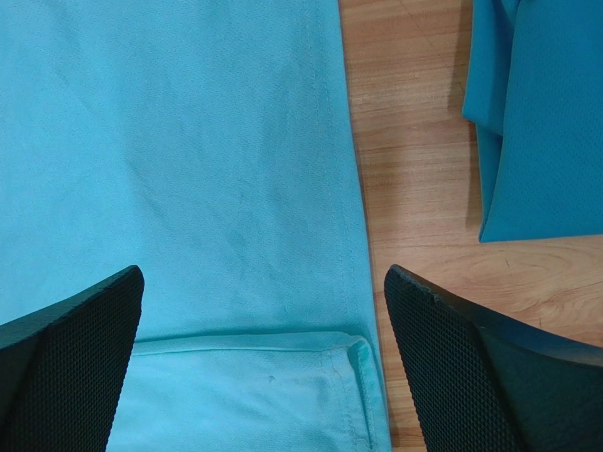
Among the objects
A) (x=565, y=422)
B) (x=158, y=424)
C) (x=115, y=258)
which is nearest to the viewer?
(x=565, y=422)

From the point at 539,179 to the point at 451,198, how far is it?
47 millimetres

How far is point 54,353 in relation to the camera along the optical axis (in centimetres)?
8.5

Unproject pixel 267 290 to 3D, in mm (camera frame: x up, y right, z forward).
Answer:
(-39, -21, 248)

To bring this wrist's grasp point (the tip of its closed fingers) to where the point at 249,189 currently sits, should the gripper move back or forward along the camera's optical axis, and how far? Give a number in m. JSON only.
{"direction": "forward", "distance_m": 0.085}

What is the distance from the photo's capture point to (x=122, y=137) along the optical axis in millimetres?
232

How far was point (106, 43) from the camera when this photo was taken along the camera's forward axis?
0.220 m

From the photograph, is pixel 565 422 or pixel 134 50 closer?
pixel 565 422

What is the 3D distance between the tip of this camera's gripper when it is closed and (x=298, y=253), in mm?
93

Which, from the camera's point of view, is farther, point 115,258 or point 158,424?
point 158,424

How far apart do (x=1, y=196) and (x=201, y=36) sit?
6.60 inches

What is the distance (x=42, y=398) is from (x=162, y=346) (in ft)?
0.618

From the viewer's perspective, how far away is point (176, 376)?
26.8cm

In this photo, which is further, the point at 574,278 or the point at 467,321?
the point at 574,278

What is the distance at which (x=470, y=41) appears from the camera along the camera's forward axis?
0.208 metres

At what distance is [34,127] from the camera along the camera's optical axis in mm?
234

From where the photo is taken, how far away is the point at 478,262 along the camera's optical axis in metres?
0.234

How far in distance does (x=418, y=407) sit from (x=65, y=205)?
231 mm

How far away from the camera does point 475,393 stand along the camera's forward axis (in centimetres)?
8.9

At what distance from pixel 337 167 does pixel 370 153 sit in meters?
0.019

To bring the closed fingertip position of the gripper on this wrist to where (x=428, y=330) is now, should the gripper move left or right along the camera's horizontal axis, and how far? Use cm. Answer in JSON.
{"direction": "right", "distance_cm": 4.8}

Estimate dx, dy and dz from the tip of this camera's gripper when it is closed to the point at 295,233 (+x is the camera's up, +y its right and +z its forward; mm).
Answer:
(12, 9, 89)

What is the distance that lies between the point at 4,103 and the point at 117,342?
202 mm

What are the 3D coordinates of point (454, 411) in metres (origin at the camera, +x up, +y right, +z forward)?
(-0.044, 0.036, 0.100)

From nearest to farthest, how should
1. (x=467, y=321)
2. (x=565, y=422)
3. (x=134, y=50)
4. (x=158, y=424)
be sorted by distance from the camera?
(x=565, y=422)
(x=467, y=321)
(x=134, y=50)
(x=158, y=424)

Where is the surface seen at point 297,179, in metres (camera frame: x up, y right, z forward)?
(0.026, -0.003, 0.230)

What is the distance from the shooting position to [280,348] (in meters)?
0.242
